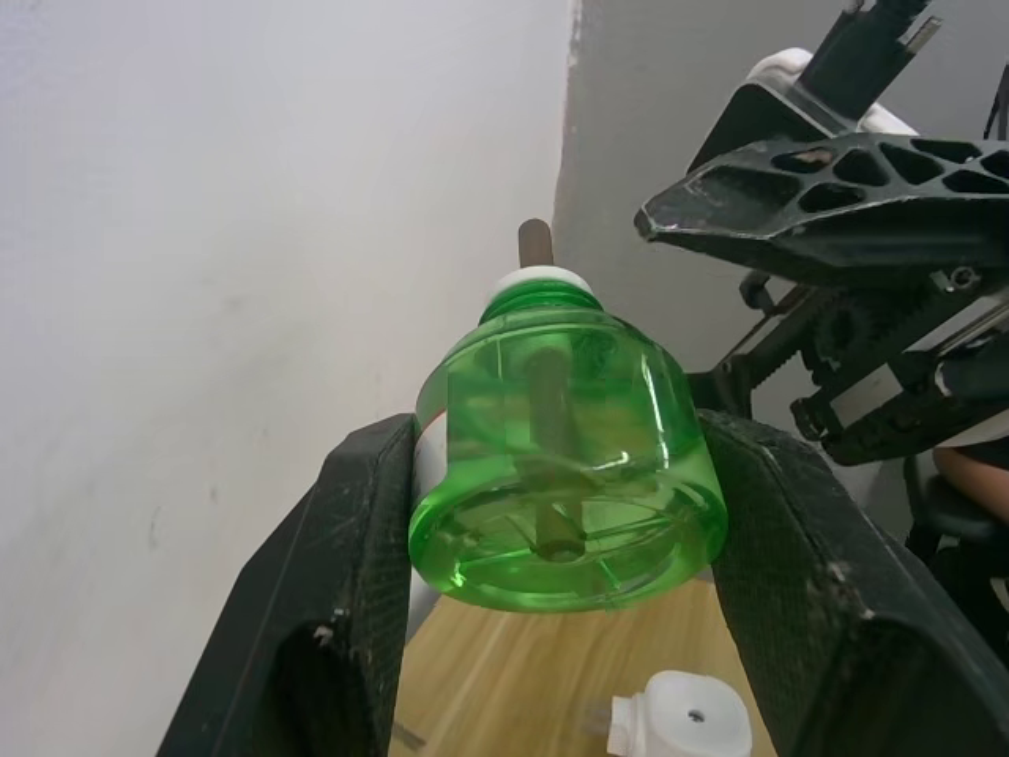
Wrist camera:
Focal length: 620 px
> Is the green liquid bottle at (560, 473)'s width bigger than 0.8 inches? Reply YES or NO.
YES
> Looking at this photo, what's the depth of the green liquid bottle at (560, 473)? Measure in inches. Digits only.
2.8
